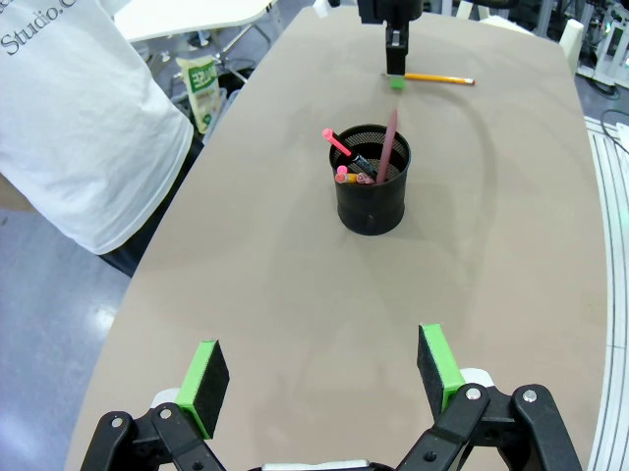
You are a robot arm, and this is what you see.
Q1. Compute the norm of the vector from point (97, 26) to point (237, 69). (in cm) Tell me briefly.
A1. Taking depth into account, point (97, 26) and point (237, 69) are 182.9 centimetres apart.

Q2. Compute the norm of the vector from point (398, 287) to point (580, 65). (in cm) Tell me briefly.
A2. Taking depth into account, point (398, 287) and point (580, 65) are 241.7 centimetres apart.

Q3. Compute the norm of the vector from point (487, 191) to point (297, 236). (in cm) Tell me briefly.
A3. Taking depth into account, point (487, 191) and point (297, 236) are 25.3 centimetres apart.

Q4. What's the depth to point (297, 236)? (in cm) Tell me briefly.
A4. The depth of point (297, 236) is 43.3 centimetres.

Q5. Point (580, 65) and point (487, 191): which is further from the camera? Tell me briefly.
A5. Between point (487, 191) and point (580, 65), the one that lies farther from the camera is point (580, 65).

Q6. How far into the scene is point (72, 230), counting from the camera? (in cm) Tell me briefly.
A6. Seen from the camera, point (72, 230) lies at a depth of 53.3 centimetres.

Q7. For this photo, is point (97, 26) or point (237, 69) closer to the camera? Tell me briefly.
A7. Of point (97, 26) and point (237, 69), the shallower in depth is point (97, 26).

Q8. From the camera, how far is point (398, 287)? (in cm) Tell me briefly.
A8. Seen from the camera, point (398, 287) lies at a depth of 38.5 centimetres.

